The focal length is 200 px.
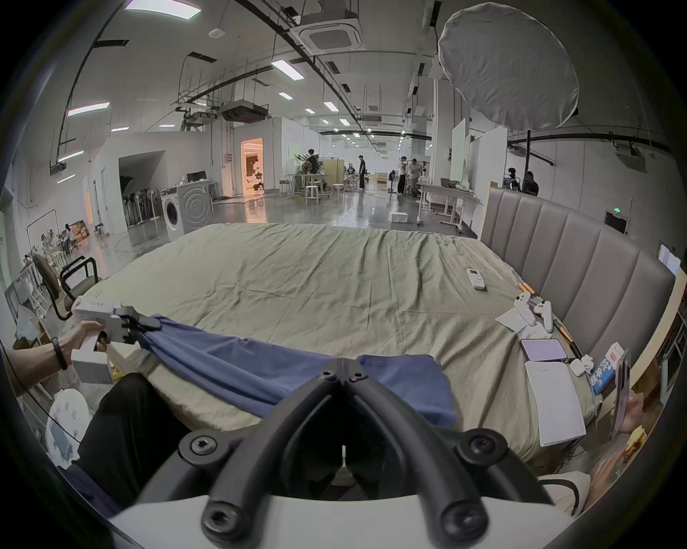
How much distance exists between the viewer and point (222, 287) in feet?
1.847

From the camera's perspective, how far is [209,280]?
60.1 centimetres

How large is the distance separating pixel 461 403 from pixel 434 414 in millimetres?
88

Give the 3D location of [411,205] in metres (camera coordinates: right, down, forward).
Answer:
(1.818, -1.858, 5.081)

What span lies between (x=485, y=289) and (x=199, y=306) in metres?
0.902

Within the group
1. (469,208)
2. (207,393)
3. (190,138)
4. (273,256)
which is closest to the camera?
(207,393)

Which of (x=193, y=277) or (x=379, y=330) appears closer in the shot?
(x=379, y=330)

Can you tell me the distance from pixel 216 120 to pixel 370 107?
237.36 inches

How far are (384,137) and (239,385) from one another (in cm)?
816.5

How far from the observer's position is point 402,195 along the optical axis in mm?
6692

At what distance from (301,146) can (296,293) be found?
8292 mm

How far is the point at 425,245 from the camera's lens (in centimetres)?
93.9

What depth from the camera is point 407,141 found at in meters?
6.242

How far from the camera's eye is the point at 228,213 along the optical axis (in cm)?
436.8

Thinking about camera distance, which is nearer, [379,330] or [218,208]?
[379,330]

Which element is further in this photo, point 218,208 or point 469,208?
point 218,208

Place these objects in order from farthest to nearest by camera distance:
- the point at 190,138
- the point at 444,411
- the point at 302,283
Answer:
the point at 190,138 → the point at 302,283 → the point at 444,411

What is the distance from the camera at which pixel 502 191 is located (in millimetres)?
803

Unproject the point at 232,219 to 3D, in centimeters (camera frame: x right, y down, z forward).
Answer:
(-235.0, -116.5, 379.3)

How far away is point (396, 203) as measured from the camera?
5246 mm

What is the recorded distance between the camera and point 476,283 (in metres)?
0.602

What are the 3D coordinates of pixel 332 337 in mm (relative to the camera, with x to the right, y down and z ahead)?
(-25, 135, 419)

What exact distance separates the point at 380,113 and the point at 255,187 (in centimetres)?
573.1
